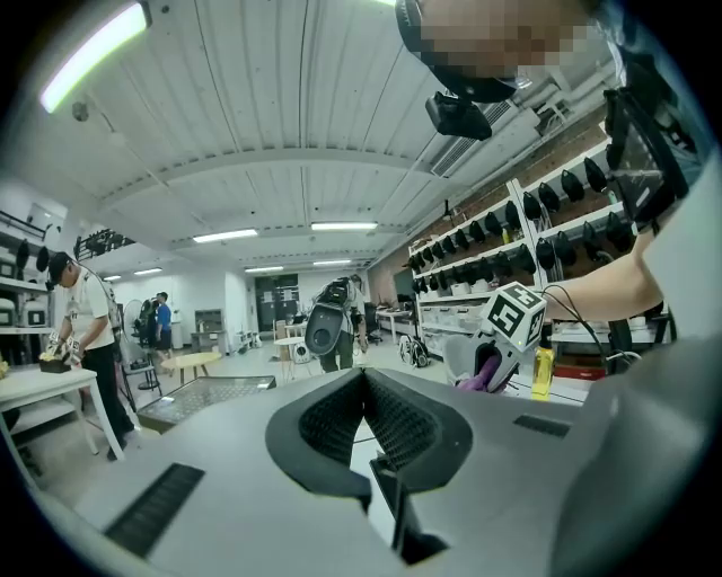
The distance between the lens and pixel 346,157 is 1.8m.
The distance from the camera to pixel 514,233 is 1.5m.
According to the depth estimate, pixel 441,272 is 2.3m from the camera.
